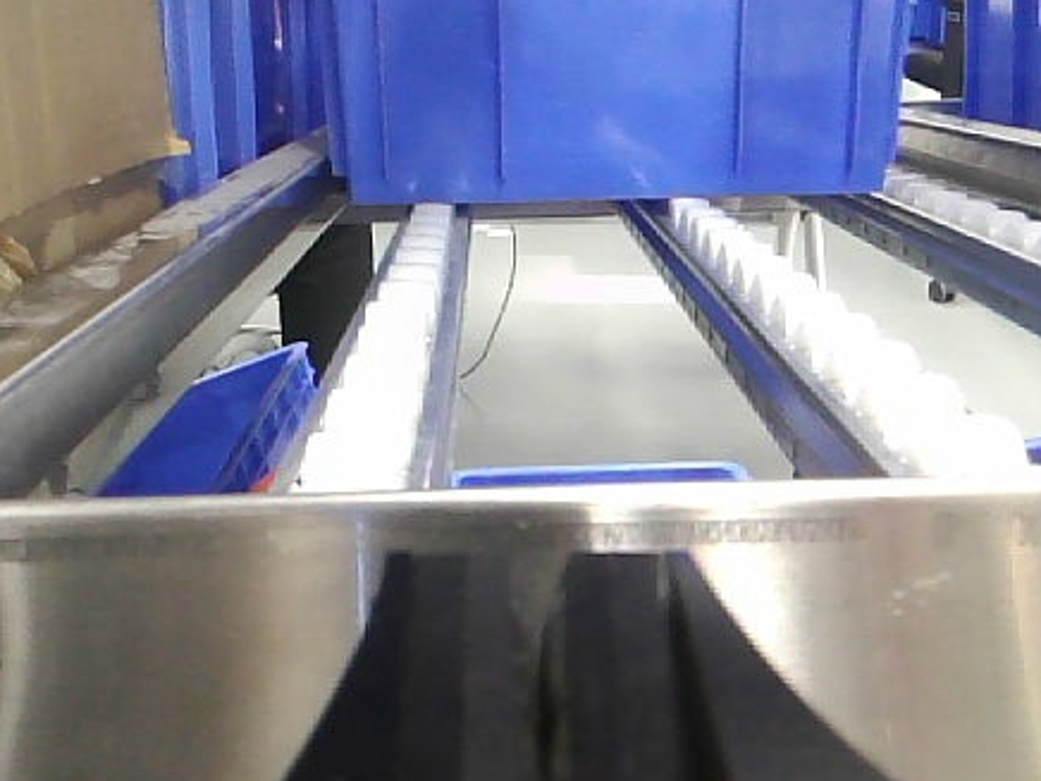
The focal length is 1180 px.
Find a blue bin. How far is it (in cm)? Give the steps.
Location: (593, 39)
Opposite edges: (325, 44), (905, 37)
Span in pixels = √((905 − 325)² + (44 − 37)²) = 580 px
Real span ≈ 33.4 cm
Depth = focal length × real span ÷ span in pixels = 1180 × 33.4 ÷ 580 = 68.0 cm
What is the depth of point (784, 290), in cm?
45.7
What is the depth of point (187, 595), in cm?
16.7
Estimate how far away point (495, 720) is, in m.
0.084
